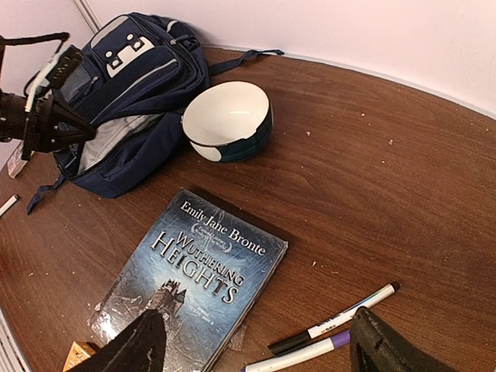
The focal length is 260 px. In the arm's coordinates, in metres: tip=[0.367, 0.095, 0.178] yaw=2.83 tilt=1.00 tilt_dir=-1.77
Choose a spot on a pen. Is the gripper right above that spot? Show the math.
Pen: pixel (291, 344)
Where the gripper would land: (288, 330)
Error right in the picture ≈ 0.002 m
Error up in the picture ≈ -0.014 m
Picture right, in the arm's axes = (cos(yaw), sin(yaw)) = (cos(2.83), sin(2.83)) = (-0.952, 0.307)
Picture up, in the arm's axes = (-sin(yaw), cos(yaw)) = (-0.307, -0.952)
Move = error right × picture right + error up × picture up = 0.002 × (-0.952, 0.307) + (-0.014) × (-0.307, -0.952) = (0.002, 0.014) m
Goal = tip + move = (0.367, 0.095) + (0.002, 0.014) = (0.369, 0.109) m
Length of the move = √(0.002² + 0.014²) = 0.014 m
Lined up (within 0.02 m)? 0.014 < 0.02, so yes
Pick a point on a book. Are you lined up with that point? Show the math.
Book: pixel (202, 266)
Where the gripper would land: (288, 330)
Error right in the picture ≈ -0.083 m
Error up in the picture ≈ 0.067 m
Picture right, in the arm's axes = (cos(yaw), sin(yaw)) = (cos(2.83), sin(2.83)) = (-0.952, 0.307)
Picture up, in the arm's axes = (-sin(yaw), cos(yaw)) = (-0.307, -0.952)
Move = error right × picture right + error up × picture up = -0.083 × (-0.952, 0.307) + 0.067 × (-0.307, -0.952) = (0.058, -0.089) m
Goal = tip + move = (0.367, 0.095) + (0.058, -0.089) = (0.425, 0.006) m
Length of the move = √(0.058² + (-0.089)²) = 0.106 m
Lined up (within 0.02 m)? 0.106 ≥ 0.02, so no
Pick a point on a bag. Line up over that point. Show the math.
Bag: pixel (143, 69)
Where the gripper would land: (288, 330)
Error right in the picture ≈ -0.208 m
Error up in the picture ≈ 0.389 m
Picture right, in the arm's axes = (cos(yaw), sin(yaw)) = (cos(2.83), sin(2.83)) = (-0.952, 0.307)
Picture up, in the arm's axes = (-sin(yaw), cos(yaw)) = (-0.307, -0.952)
Move = error right × picture right + error up × picture up = -0.208 × (-0.952, 0.307) + 0.389 × (-0.307, -0.952) = (0.079, -0.434) m
Goal = tip + move = (0.367, 0.095) + (0.079, -0.434) = (0.446, -0.339) m
Length of the move = √(0.079² + (-0.434)²) = 0.441 m
Lined up to begin with (within 0.02 m)? 0.441 ≥ 0.02, so no
